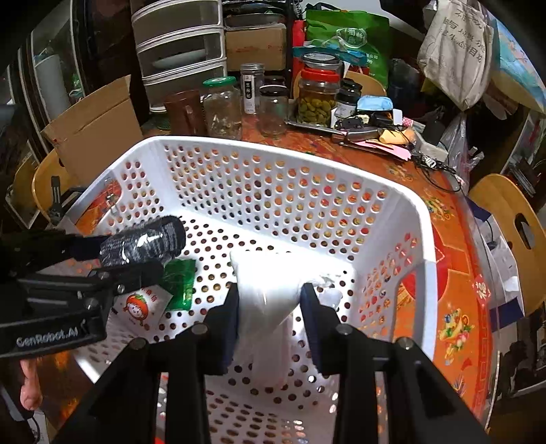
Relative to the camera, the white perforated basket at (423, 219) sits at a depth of 123 millimetres.
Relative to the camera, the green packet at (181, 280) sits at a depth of 213 millimetres.
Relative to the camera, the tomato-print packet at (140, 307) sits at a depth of 188 millimetres.
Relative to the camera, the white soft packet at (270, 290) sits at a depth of 111 millimetres.
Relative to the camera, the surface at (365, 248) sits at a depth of 201 millimetres.
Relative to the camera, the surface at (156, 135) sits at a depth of 464 millimetres.
